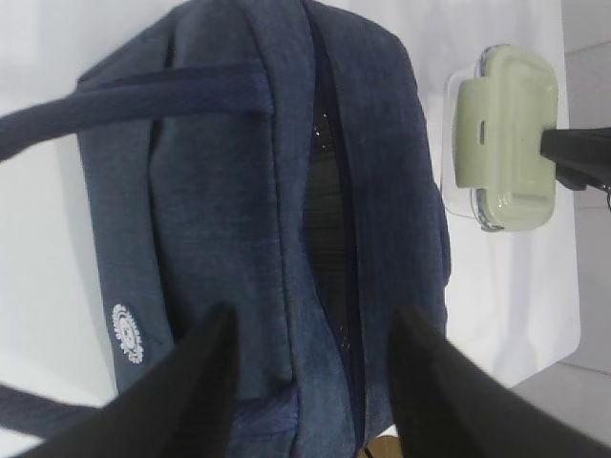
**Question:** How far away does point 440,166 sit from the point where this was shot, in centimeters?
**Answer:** 40.5 cm.

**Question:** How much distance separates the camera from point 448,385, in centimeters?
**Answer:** 8.1 cm.

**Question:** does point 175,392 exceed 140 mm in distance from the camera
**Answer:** No.

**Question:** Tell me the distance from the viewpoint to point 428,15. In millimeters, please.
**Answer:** 379 mm.

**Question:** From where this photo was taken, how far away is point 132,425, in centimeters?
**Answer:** 6.9 cm.

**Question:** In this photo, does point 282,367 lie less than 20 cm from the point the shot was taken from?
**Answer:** Yes.

